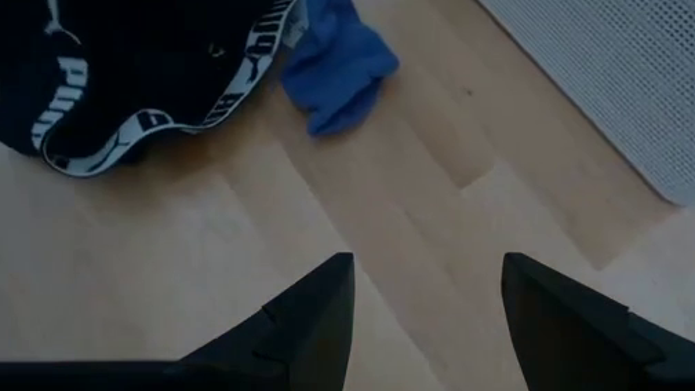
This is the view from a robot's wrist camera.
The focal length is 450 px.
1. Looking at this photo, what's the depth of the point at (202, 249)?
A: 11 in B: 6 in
A: 11 in
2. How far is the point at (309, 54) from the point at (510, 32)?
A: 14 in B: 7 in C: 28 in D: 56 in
B: 7 in
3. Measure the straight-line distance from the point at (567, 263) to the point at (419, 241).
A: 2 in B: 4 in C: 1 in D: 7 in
B: 4 in
